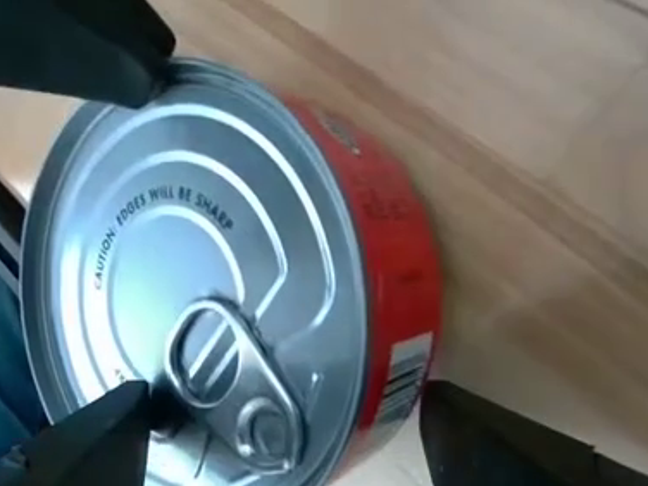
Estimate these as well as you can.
(1) The salmon can sits on which side of the fingers, left or right?
Solution: I'm going with left.
